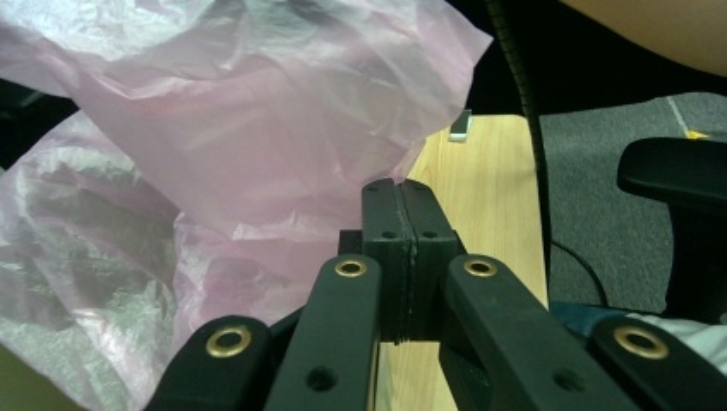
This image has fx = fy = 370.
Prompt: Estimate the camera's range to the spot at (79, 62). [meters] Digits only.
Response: 0.117

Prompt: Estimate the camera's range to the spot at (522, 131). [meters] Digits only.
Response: 0.449

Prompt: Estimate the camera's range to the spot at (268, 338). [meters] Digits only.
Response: 0.060

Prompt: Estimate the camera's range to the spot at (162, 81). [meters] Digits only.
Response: 0.121

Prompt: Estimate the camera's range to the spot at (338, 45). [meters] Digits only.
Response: 0.118

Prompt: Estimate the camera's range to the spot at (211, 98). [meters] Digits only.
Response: 0.124

